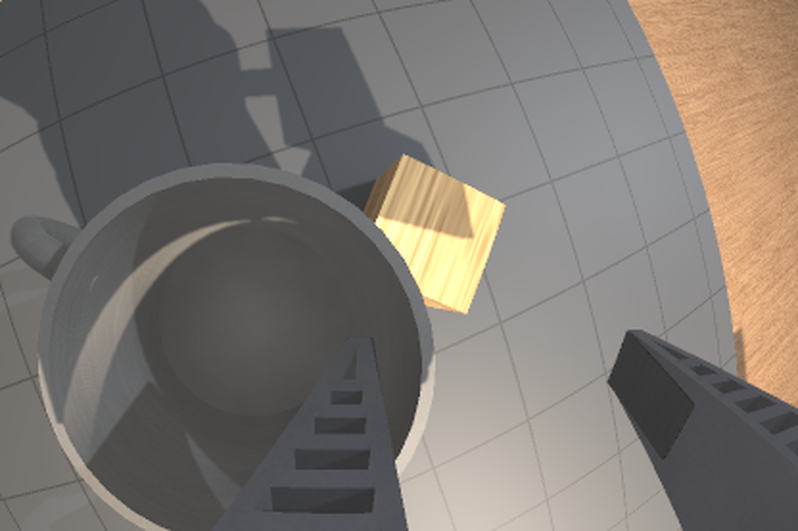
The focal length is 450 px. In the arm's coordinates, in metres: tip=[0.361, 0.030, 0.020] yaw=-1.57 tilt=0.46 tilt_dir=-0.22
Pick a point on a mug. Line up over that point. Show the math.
Mug: pixel (213, 332)
Where the gripper would land: (400, 323)
Offset right in the image ≈ -0.080 m
Offset up in the image ≈ -0.004 m
Image right, in the arm's axes = (cos(yaw), sin(yaw)) = (cos(-1.57), sin(-1.57)) = (0.001, -1.000)
Image up, in the arm's axes = (-sin(yaw), cos(yaw)) = (1.000, 0.001)
Move = offset right × image right + offset up × image up = -0.080 × (0.001, -1.000) + (-0.004) × (1.000, 0.001) = (-0.004, 0.080) m
Target = tip + move = (0.361, 0.030) + (-0.004, 0.080) = (0.357, 0.110) m
Distance to move = √((-0.004)² + 0.080²) = 0.080 m
Lined up to begin with (within 0.02 m)? 0.080 ≥ 0.02, so no
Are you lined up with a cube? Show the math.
Cube: pixel (436, 229)
Where the gripper would land: (400, 323)
Offset right in the image ≈ 0.000 m
Offset up in the image ≈ 0.037 m
Image right, in the arm's axes = (cos(yaw), sin(yaw)) = (cos(-1.57), sin(-1.57)) = (0.001, -1.000)
Image up, in the arm's axes = (-sin(yaw), cos(yaw)) = (1.000, 0.001)
Move = offset right × image right + offset up × image up = 0.000 × (0.001, -1.000) + 0.037 × (1.000, 0.001) = (0.037, 0.000) m
Target = tip + move = (0.361, 0.030) + (0.037, 0.000) = (0.398, 0.030) m
Distance to move = √(0.037² + 0.000²) = 0.037 m
Lined up (within 0.02 m)? 0.037 ≥ 0.02, so no
